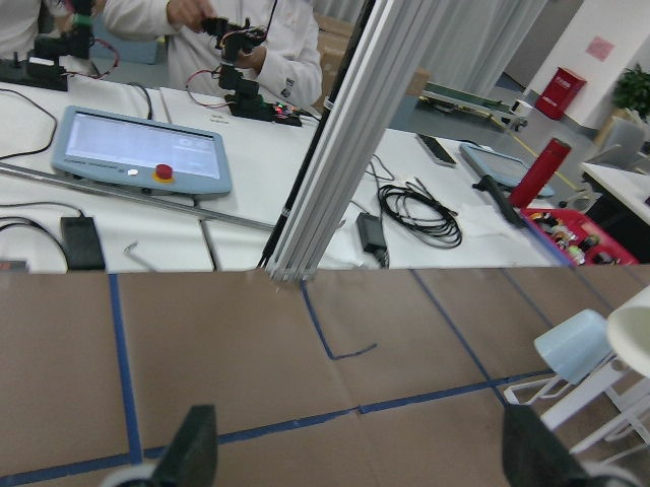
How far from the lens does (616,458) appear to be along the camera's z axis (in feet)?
2.232

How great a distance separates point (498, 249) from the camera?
117.8 cm

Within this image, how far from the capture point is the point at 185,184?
0.833 meters

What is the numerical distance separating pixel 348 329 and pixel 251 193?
40.6cm

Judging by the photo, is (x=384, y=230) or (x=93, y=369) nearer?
(x=93, y=369)

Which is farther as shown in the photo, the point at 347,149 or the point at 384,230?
the point at 384,230

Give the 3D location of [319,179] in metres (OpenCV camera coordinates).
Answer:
(-0.010, -0.079, 0.556)

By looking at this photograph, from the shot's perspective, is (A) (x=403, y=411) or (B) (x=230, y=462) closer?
(B) (x=230, y=462)

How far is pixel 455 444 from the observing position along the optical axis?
58.8 cm

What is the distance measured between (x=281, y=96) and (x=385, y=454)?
1.181 metres

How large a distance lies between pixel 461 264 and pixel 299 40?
932 millimetres

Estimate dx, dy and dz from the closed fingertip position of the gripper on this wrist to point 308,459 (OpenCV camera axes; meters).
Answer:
(-0.033, 0.170, 0.340)

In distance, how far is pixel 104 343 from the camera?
1.665 feet

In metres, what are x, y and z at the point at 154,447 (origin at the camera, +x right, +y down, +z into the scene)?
(-0.165, 0.194, 0.449)

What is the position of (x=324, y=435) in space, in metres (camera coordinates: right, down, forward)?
(-0.003, 0.213, 0.528)

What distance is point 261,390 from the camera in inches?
21.25

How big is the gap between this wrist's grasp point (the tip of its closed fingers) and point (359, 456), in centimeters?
40.8

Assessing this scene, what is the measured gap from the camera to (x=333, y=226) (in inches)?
24.78

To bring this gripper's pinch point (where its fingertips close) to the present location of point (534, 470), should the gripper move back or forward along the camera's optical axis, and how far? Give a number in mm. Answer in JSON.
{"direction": "back", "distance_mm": 37}

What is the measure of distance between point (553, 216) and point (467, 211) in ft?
0.983

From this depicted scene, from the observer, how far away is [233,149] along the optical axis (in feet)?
3.438

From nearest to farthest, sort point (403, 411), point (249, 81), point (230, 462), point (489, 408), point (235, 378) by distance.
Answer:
point (230, 462)
point (235, 378)
point (403, 411)
point (489, 408)
point (249, 81)

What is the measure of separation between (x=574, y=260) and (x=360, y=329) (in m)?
0.822

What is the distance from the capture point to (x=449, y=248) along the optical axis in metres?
1.086

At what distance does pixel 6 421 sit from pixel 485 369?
0.603 metres

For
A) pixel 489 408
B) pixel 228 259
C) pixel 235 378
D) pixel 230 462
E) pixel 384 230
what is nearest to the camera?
pixel 230 462

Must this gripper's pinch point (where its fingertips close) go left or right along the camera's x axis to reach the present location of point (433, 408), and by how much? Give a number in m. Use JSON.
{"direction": "right", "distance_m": 0.126}
